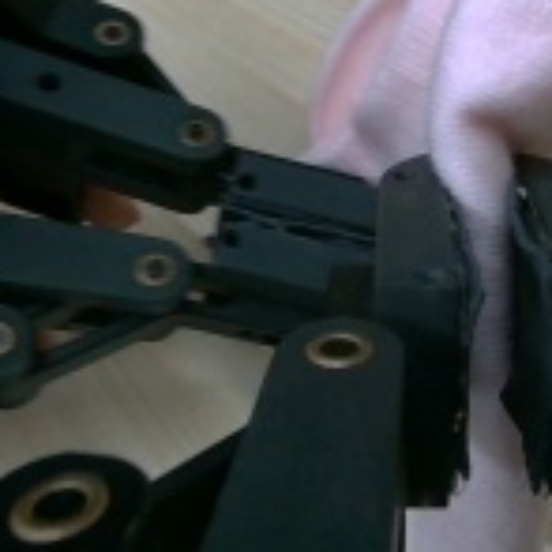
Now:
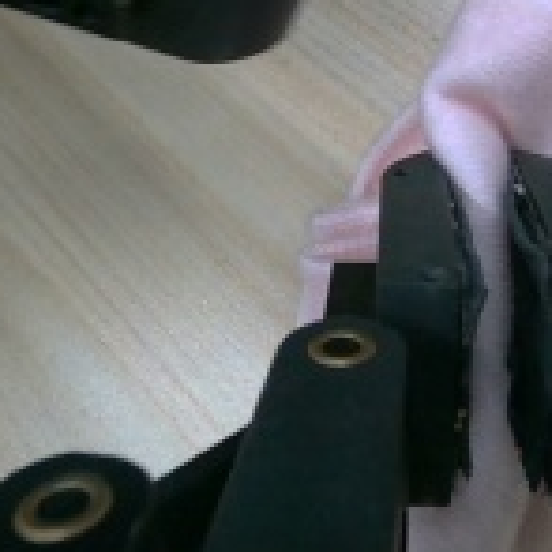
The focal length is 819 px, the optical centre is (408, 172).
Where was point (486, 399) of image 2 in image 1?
moved
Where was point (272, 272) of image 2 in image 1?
hidden
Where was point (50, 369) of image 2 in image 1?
hidden
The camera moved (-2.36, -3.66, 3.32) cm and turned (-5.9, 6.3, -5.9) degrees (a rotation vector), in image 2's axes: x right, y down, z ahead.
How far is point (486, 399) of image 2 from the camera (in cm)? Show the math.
Match in image 1: it moved, so can't triangulate
Estimated depth ~ 8.8 cm
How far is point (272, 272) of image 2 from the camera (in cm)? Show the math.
Match in image 1: hidden, so can't triangulate
Estimated depth ~ 14.0 cm
